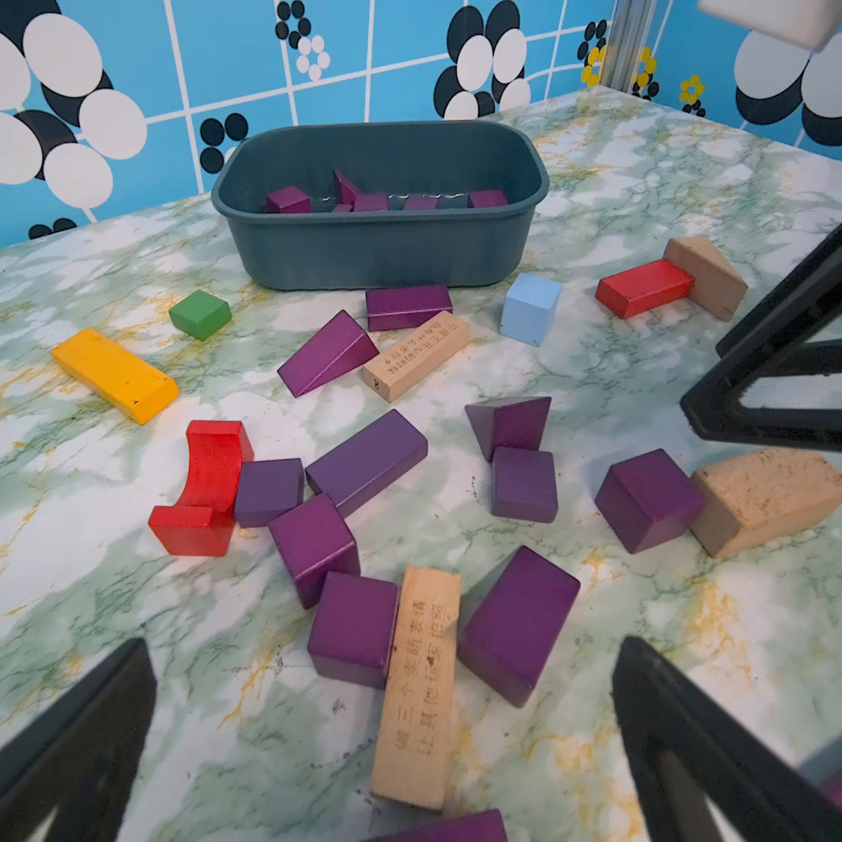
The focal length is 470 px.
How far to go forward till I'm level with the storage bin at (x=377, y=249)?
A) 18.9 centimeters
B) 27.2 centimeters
B) 27.2 centimeters
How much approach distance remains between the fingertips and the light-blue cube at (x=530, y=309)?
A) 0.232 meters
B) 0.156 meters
A) 0.232 meters
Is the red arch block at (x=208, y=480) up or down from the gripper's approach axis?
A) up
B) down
B) down
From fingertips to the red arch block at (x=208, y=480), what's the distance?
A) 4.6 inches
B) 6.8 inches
B) 6.8 inches
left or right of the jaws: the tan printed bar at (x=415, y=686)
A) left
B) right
B) right
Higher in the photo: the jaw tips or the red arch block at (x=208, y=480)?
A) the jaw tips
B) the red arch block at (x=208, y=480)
B) the red arch block at (x=208, y=480)
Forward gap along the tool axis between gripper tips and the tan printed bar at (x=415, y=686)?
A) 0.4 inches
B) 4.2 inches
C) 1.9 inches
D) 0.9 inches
C) 1.9 inches
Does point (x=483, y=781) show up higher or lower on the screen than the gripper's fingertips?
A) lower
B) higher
A) lower
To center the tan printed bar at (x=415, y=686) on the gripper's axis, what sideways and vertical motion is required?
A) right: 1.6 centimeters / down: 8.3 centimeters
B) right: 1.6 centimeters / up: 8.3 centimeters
A) right: 1.6 centimeters / down: 8.3 centimeters
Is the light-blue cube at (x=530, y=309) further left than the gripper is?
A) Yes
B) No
B) No
